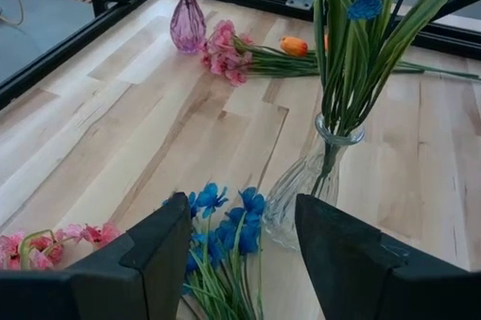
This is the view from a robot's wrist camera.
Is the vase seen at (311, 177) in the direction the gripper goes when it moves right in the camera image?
yes
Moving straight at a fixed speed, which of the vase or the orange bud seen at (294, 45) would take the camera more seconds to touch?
the orange bud
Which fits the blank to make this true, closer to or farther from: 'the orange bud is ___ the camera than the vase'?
farther from
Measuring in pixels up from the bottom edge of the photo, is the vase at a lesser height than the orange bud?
yes
